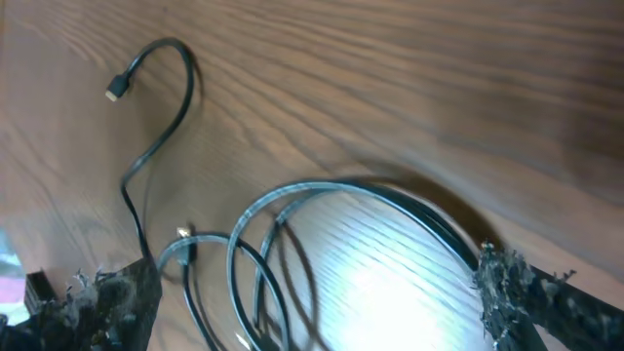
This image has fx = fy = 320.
Measured left/right from the fingertips, the small black plug @ column 120, row 83 sits 20.3 centimetres to the left.
The approach depth from the fingertips to the small black plug @ column 120, row 83 is about 27.1 centimetres.
For the arm to point straight at the small black plug @ column 120, row 83, its up/down shift in the gripper's own frame is 2.0 centimetres up.
